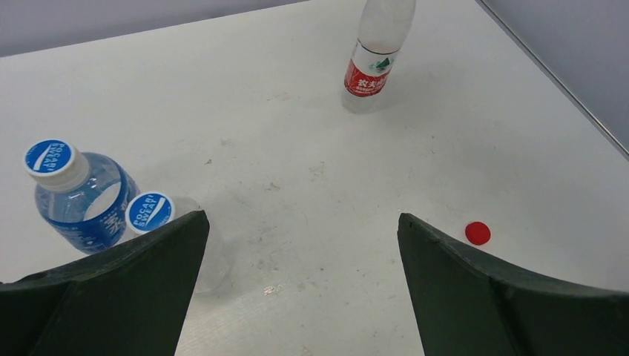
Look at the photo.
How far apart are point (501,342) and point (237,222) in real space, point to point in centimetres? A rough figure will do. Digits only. 37
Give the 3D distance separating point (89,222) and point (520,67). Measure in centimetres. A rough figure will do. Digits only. 74
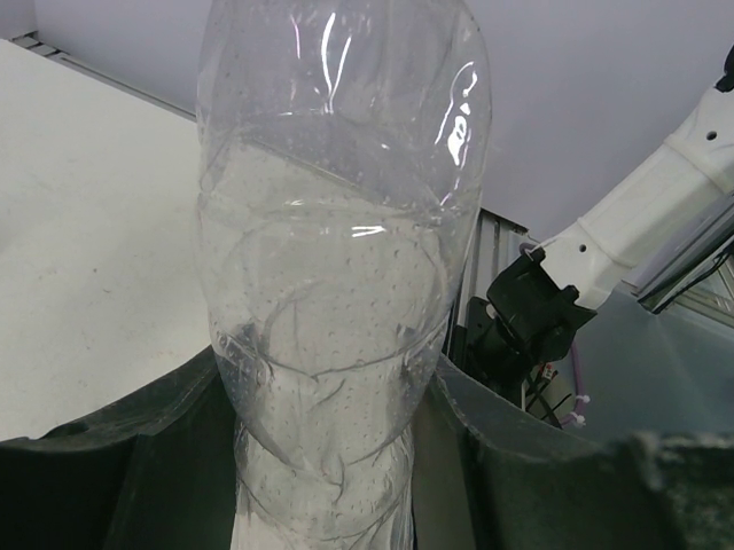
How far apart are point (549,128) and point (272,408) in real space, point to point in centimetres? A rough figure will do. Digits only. 68
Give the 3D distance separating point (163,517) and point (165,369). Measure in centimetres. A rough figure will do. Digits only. 39
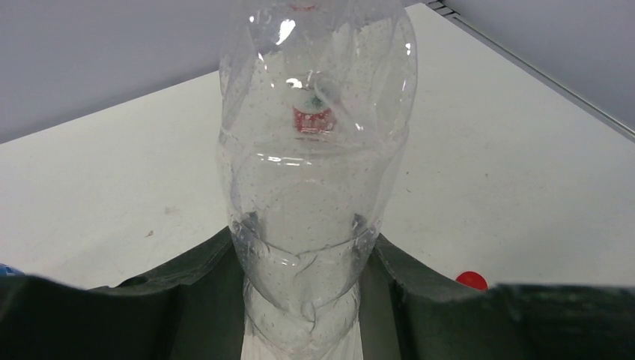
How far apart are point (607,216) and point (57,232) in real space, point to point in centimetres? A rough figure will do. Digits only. 70
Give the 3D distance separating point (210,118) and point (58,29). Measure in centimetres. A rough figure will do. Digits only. 23
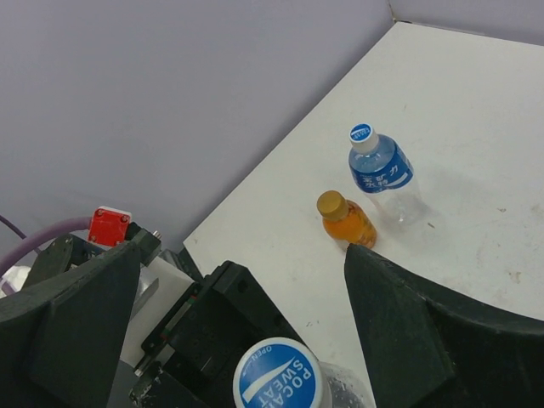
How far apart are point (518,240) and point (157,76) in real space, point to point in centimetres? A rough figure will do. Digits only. 61
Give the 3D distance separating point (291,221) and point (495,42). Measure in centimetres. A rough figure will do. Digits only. 49
